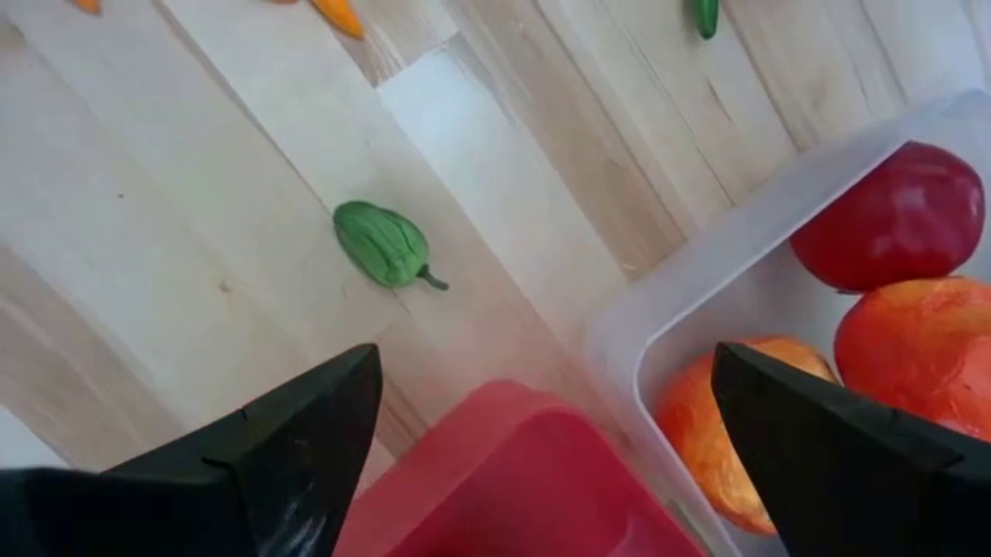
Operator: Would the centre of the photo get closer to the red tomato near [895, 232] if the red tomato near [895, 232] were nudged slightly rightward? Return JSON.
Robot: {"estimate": "no"}
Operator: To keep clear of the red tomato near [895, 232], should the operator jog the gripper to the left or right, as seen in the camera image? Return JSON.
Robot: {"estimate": "left"}
